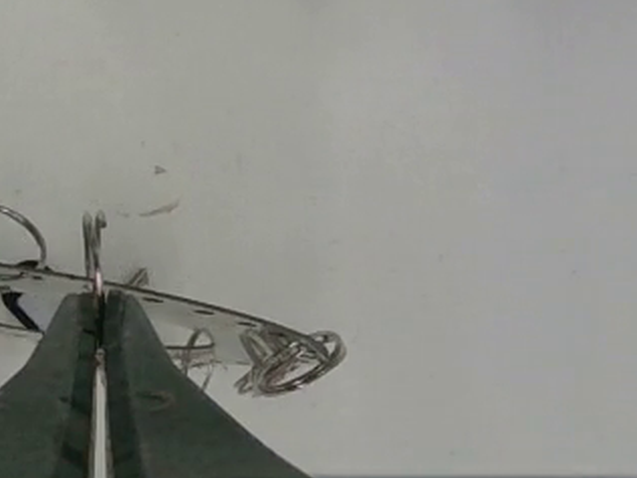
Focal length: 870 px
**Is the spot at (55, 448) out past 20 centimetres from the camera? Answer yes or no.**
no

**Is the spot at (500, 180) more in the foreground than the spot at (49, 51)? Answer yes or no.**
no

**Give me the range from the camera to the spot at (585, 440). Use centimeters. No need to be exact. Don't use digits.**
forty-five centimetres

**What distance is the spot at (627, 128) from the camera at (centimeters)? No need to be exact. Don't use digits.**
forty-eight centimetres

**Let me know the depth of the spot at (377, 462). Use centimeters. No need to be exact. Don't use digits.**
thirty-nine centimetres

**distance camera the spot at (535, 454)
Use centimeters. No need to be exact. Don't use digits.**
forty-three centimetres

